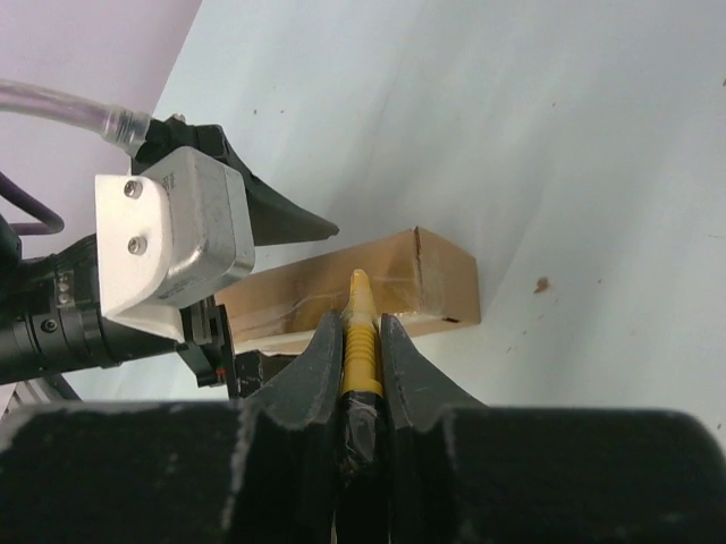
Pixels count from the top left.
lens-to-spot at (337,504) distance: 8.9cm
the spot at (269,50)–the spot at (683,379) distance: 54.0cm
the spot at (438,260) distance from lens: 27.4cm
estimated depth of the spot at (269,50): 54.4cm
